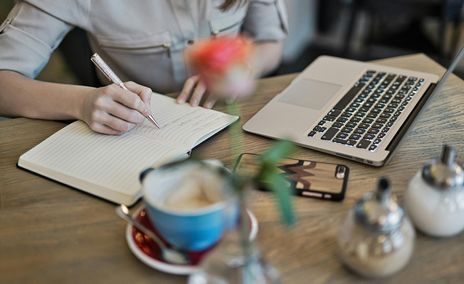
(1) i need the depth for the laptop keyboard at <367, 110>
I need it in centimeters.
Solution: 87.4 cm.
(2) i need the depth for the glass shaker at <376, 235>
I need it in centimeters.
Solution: 57.3 cm.
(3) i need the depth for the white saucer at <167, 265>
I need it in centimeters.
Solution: 60.6 cm.
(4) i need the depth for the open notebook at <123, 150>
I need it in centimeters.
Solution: 79.3 cm.
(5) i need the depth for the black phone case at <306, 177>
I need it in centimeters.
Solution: 73.3 cm.
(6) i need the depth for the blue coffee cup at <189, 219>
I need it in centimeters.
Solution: 57.4 cm.
